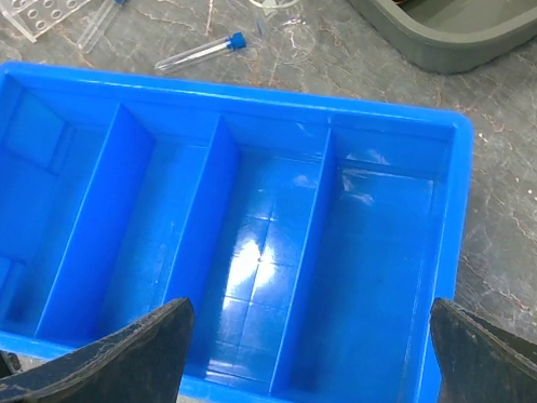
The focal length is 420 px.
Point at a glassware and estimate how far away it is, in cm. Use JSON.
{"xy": [285, 14], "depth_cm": 39.9}
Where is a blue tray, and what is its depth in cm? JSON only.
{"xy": [148, 232], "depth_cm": 35.1}
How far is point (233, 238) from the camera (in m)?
0.341
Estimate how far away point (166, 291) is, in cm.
27.5
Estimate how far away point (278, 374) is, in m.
0.263
